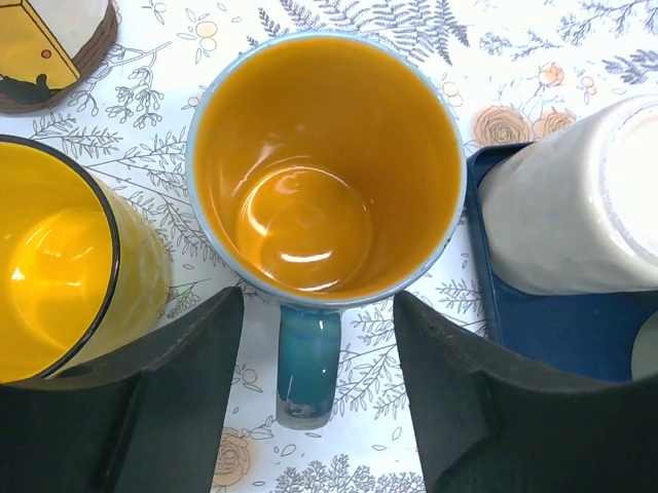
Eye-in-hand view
Prompt: Which edge of the image, left or right, is the yellow mug at (85, 269) closer to than the gripper is?
Response: Left

Prompt: Suppose wrapping paper unrolled sideways across the frame reached the blue mug at (325, 169) first and the yellow mug at (85, 269) second. Which edge, left or right, did it start at?
Response: Right

Prompt: Plotting raw top-origin pixel (x, y) centers on a standard y-up chart, which point sits nearer the chart's bottom, the blue mug at (325, 169) or the yellow mug at (85, 269)?
Response: The blue mug

